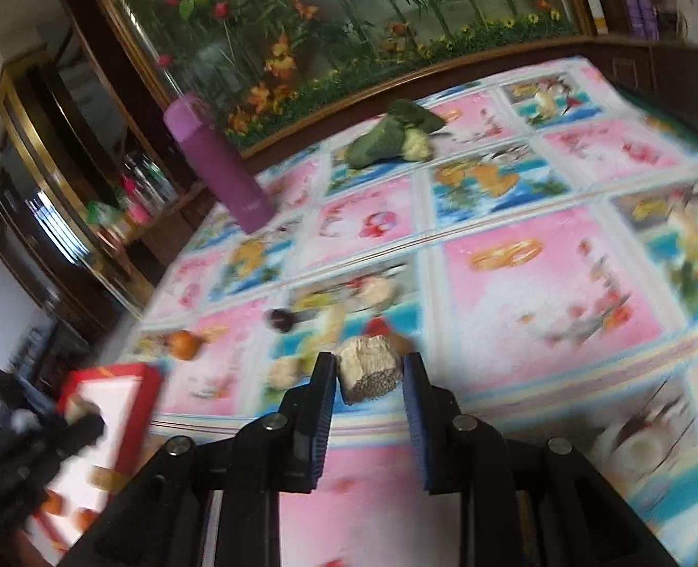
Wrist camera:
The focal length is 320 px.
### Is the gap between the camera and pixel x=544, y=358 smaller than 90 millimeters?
Nope.

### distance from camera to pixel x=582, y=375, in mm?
Close to 123 millimeters.

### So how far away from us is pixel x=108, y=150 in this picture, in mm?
Roughly 1625 millimeters from the viewpoint.

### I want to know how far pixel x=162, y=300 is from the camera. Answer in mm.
Its depth is about 441 millimeters.

